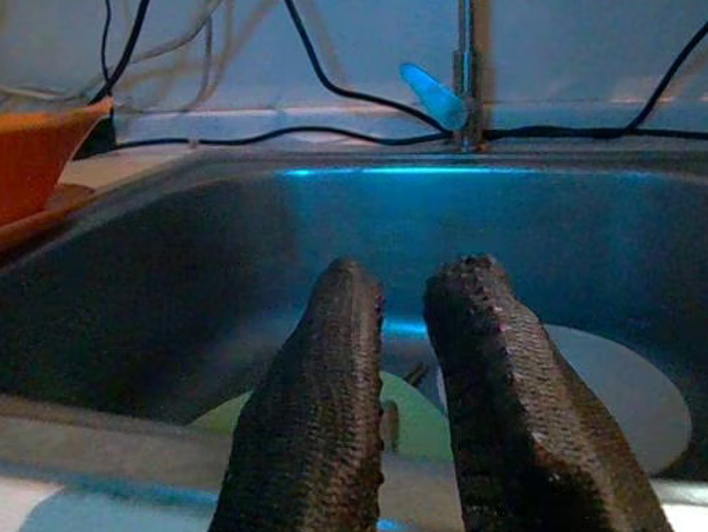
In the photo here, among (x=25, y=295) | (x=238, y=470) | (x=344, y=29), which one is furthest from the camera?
(x=344, y=29)

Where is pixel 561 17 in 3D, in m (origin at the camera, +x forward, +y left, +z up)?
(0.473, -0.183, 0.220)

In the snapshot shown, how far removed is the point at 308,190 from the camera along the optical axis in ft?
1.641

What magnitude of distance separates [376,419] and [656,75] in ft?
1.710

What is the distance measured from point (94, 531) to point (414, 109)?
1.535ft

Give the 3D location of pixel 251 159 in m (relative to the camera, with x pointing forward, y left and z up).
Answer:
(0.525, 0.097, 0.101)

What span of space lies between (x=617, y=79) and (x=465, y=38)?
14.9 centimetres

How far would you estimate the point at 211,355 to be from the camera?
488mm

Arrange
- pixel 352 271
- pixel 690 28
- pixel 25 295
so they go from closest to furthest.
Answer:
pixel 352 271
pixel 25 295
pixel 690 28

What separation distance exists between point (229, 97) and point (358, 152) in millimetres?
186

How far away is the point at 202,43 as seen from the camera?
0.577 m

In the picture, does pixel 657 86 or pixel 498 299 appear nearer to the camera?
pixel 498 299

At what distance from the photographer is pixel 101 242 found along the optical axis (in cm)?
38.1

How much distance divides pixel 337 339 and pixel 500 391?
0.022m

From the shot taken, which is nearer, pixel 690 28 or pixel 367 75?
pixel 690 28

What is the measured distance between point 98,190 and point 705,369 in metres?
0.480

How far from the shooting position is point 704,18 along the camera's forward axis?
44.0 cm

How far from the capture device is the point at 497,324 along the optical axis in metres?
0.077

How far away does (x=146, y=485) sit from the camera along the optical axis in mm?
139

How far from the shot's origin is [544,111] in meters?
0.510

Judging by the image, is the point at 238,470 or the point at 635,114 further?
the point at 635,114

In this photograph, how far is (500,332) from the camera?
0.075 m

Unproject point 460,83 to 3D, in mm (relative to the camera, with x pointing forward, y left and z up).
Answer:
(478, -93, 161)
